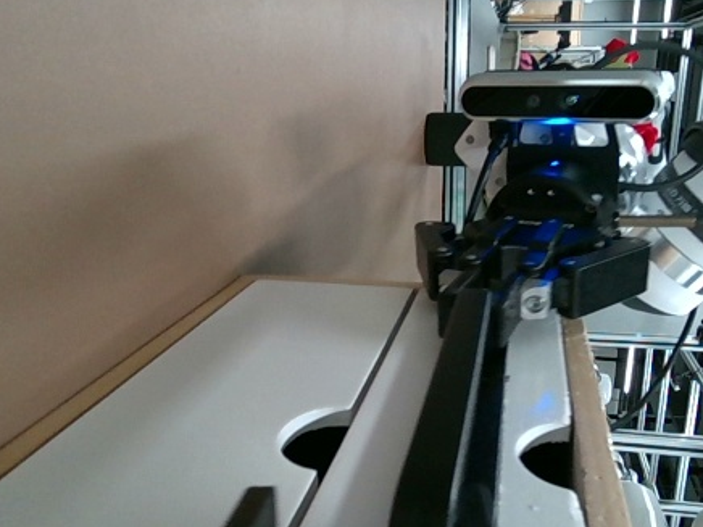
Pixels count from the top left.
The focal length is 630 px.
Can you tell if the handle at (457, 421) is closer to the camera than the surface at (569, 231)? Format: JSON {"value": true}
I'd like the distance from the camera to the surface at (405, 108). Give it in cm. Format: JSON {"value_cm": 95.4}
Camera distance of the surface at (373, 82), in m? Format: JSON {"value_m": 0.748}
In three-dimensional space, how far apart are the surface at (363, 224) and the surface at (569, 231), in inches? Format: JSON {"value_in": 16.5}
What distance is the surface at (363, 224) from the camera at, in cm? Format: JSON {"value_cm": 73.3}
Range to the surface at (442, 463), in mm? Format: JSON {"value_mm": 150}
